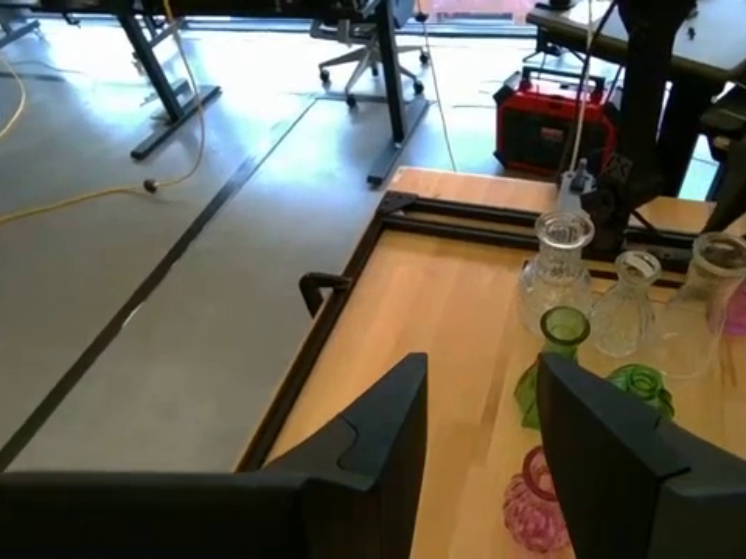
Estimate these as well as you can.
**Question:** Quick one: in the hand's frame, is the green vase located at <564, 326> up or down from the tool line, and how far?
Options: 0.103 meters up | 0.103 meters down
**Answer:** 0.103 meters down

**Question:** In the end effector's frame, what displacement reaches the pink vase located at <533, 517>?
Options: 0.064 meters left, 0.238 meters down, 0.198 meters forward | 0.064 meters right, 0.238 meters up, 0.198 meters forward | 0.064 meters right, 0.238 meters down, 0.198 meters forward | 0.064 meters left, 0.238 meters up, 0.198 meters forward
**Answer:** 0.064 meters right, 0.238 meters down, 0.198 meters forward

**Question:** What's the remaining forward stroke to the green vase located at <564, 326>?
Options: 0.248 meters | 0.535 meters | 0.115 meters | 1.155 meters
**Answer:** 0.248 meters

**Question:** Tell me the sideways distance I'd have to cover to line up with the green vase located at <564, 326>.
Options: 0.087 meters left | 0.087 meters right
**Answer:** 0.087 meters right

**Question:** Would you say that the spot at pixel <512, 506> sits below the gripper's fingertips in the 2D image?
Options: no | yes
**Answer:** yes

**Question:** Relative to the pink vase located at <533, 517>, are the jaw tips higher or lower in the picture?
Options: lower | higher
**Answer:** higher

